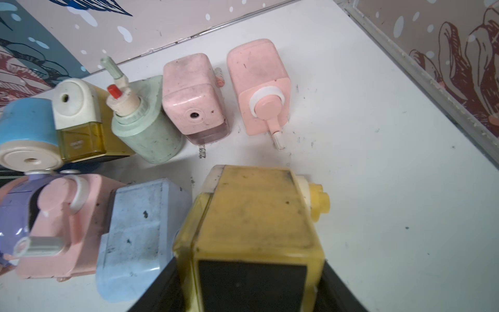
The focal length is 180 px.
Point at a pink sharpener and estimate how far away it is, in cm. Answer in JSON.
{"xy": [257, 70], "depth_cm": 16.9}
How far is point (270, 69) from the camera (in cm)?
16.7
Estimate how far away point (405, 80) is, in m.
0.232
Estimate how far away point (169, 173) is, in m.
0.226
